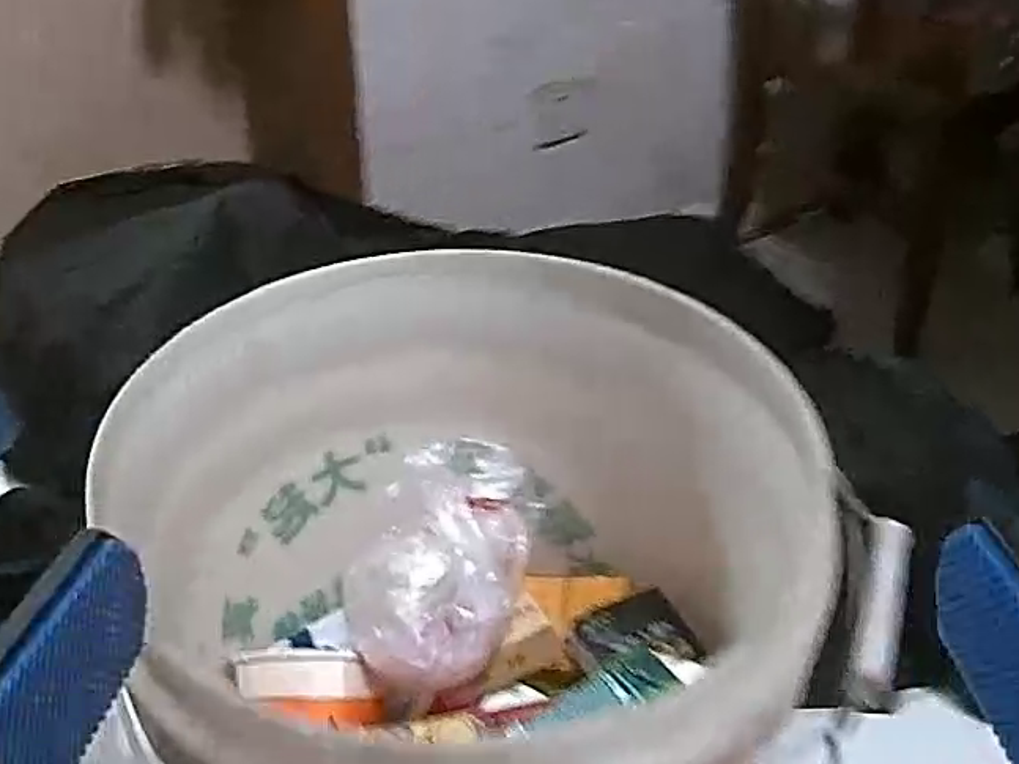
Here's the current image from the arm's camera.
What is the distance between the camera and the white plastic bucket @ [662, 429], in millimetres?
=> about 392 mm
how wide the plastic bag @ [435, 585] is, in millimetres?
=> about 61 mm
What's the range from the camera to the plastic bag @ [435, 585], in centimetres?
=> about 35.2 cm
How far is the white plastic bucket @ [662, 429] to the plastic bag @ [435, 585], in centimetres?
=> about 11.2 cm
